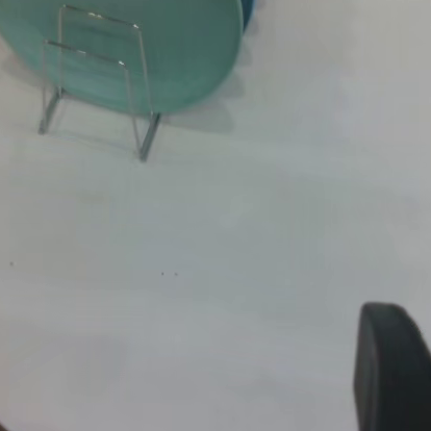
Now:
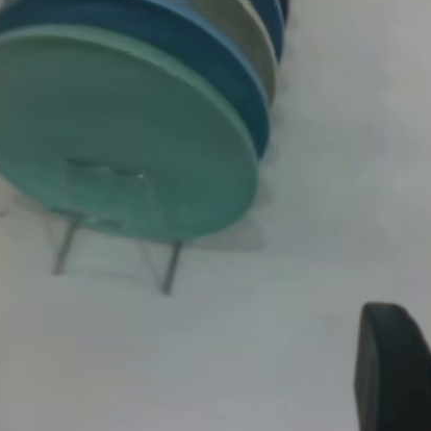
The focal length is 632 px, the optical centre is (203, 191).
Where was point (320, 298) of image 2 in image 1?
[281, 174]
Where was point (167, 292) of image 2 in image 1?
[143, 158]
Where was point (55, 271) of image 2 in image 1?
[40, 130]
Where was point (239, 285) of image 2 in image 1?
[210, 158]
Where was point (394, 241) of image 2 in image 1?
[350, 135]
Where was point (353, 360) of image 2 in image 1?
[306, 225]
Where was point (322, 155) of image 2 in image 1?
[292, 61]
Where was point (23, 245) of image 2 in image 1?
[9, 106]
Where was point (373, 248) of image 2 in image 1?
[331, 139]
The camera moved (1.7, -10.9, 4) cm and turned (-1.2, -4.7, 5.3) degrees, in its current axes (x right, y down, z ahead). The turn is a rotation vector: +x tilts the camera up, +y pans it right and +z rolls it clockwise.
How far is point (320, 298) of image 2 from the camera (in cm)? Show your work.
Match in image 1: (281, 174)
Lens distortion: small
Without the rotation = (281, 174) rotated by (1.2, 4.7, -5.3) degrees = (332, 151)
Disparity in y = 151 - 298 = -147 px
Pixels from centre = 151 - 191 = -40 px
Depth = (focal length × move down - pixels from centre × move ahead) / disparity = (632 × (-10.9) - (-40) × 4) / (-147) = (-6888.8 - (-160)) / (-147) = -6728.8 / (-147) = 45.8 cm
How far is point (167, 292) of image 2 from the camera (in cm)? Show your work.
Match in image 1: (143, 158)
Lens distortion: small
Without the rotation = (143, 158) rotated by (1.2, 4.7, -5.3) degrees = (192, 148)
Disparity in y = 148 - 292 = -144 px
Pixels from centre = 148 - 191 = -43 px
Depth = (focal length × move down - pixels from centre × move ahead) / disparity = (632 × (-10.9) - (-43) × 4) / (-144) = (-6888.8 - (-172)) / (-144) = -6716.8 / (-144) = 46.6 cm
